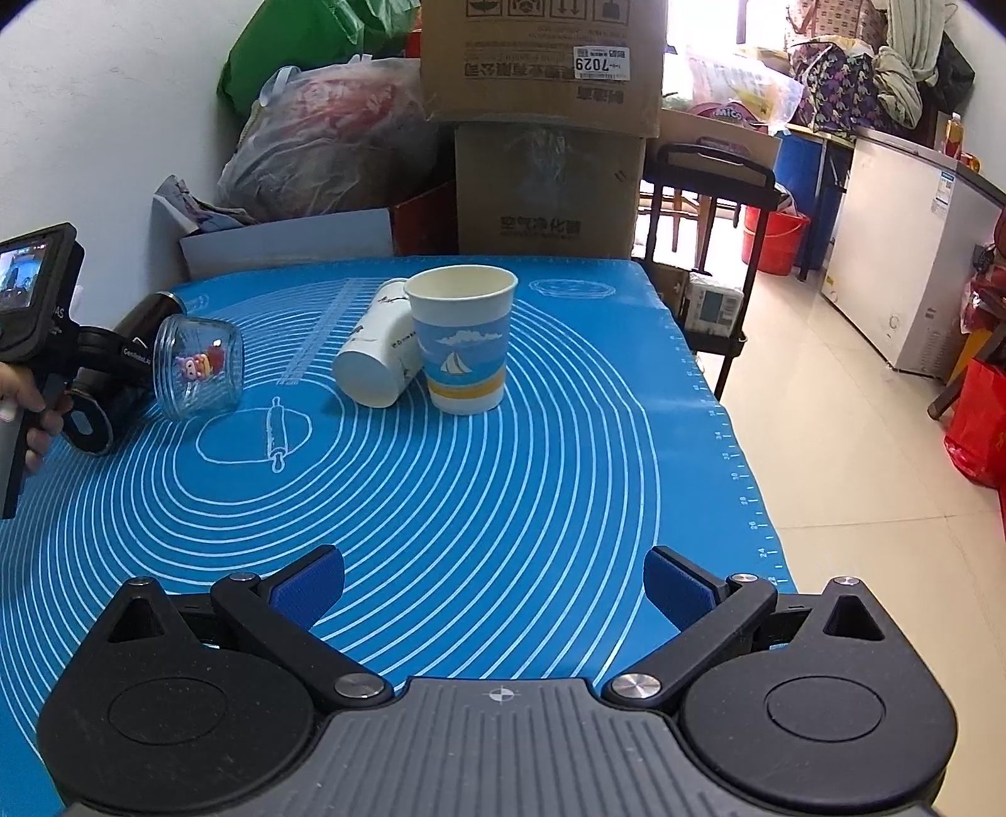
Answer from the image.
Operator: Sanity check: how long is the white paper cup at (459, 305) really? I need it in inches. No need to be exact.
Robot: 4 in, roughly.
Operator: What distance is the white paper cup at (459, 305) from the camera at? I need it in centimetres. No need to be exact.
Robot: The depth is 26 cm.
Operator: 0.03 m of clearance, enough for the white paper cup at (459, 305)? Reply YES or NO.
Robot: NO
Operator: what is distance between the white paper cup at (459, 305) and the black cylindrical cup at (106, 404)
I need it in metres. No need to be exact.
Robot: About 0.29 m apart.
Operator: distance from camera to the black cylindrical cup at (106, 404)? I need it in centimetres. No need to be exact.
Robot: 27 cm or so.
